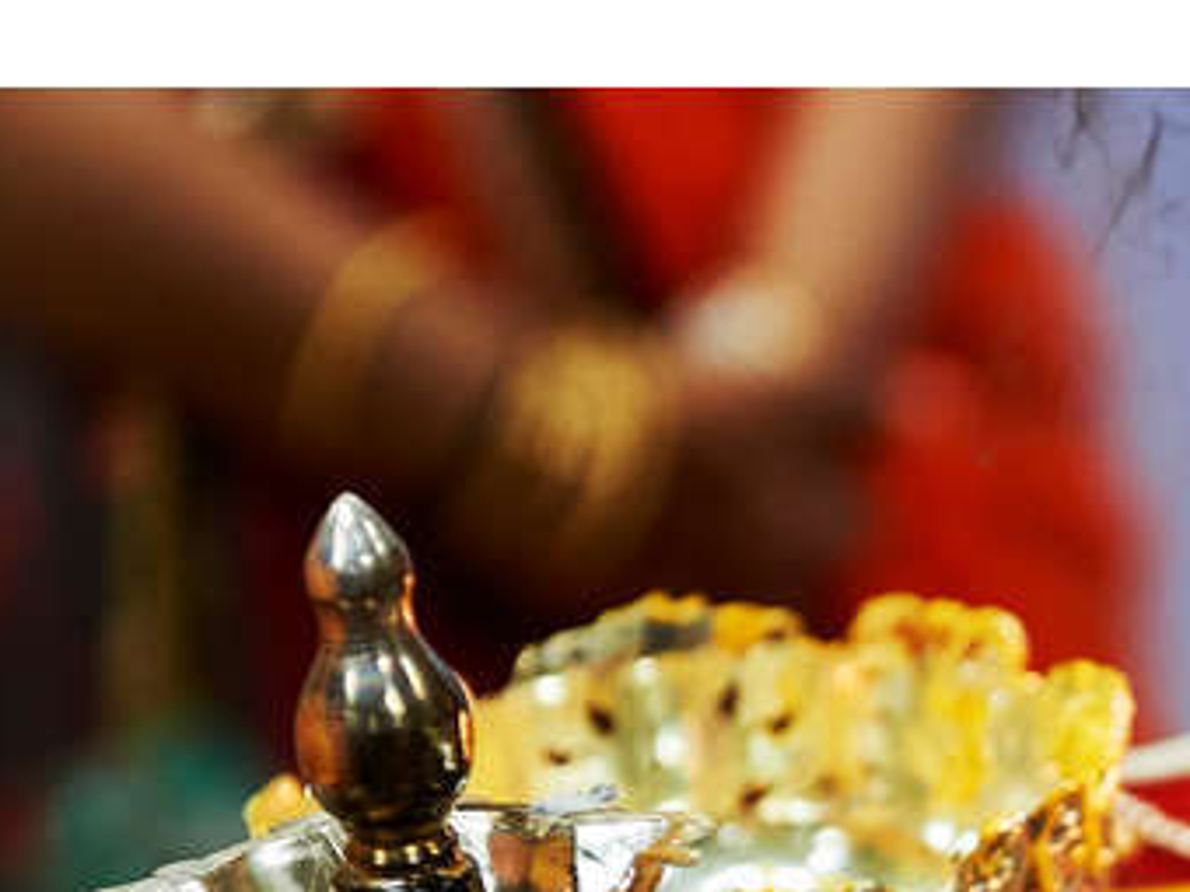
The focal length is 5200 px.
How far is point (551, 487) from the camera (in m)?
0.900
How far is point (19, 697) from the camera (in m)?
0.889
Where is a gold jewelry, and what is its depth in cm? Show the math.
Location: (572, 449)
Edge pixels: (516, 554), (631, 337)
Size in the image = √((631 - 516)² + (554 - 337)²) = 246 px
Actual size ≈ 4.3 cm
Depth = focal length · actual size / size in the image = 5200 · 4.3 / 246 = 90.9 cm
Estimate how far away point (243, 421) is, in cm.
88.2
